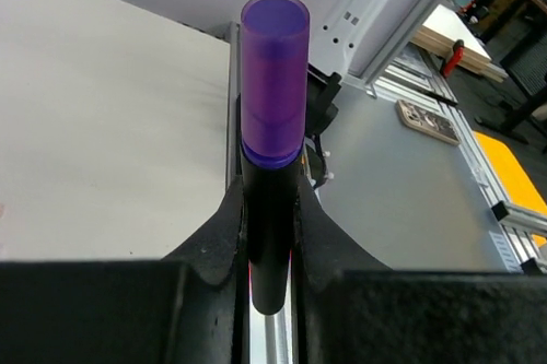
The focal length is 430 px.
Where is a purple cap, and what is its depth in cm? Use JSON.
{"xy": [274, 20], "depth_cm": 8.8}
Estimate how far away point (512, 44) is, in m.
4.287
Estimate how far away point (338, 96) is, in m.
0.781
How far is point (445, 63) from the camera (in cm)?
111.5
